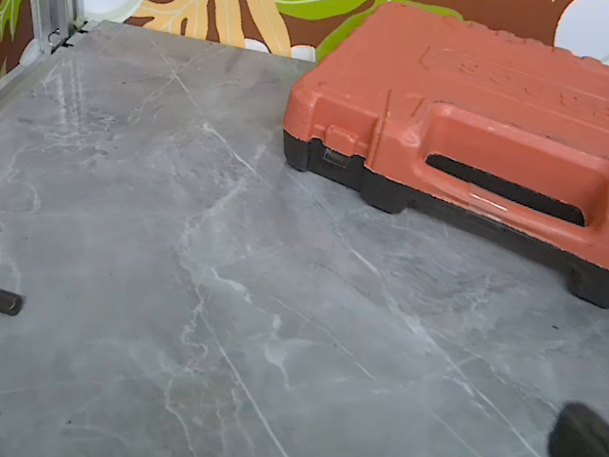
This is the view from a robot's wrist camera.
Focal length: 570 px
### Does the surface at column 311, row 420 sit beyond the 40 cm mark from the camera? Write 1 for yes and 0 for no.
0

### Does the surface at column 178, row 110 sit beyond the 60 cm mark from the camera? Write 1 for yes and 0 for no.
0

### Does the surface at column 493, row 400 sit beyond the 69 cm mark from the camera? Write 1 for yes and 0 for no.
0

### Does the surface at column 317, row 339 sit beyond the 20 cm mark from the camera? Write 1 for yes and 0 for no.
1

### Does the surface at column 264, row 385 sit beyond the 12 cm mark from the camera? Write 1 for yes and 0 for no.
1

